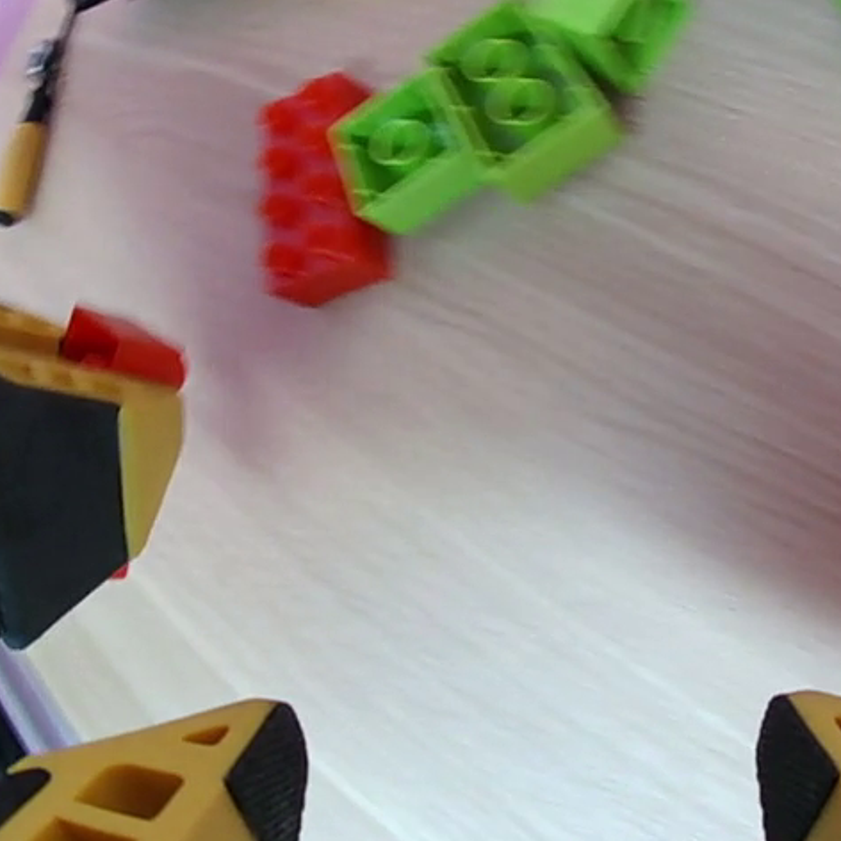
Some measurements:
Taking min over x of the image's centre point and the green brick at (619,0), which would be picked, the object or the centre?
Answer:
the centre
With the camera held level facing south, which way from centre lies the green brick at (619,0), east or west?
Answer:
west
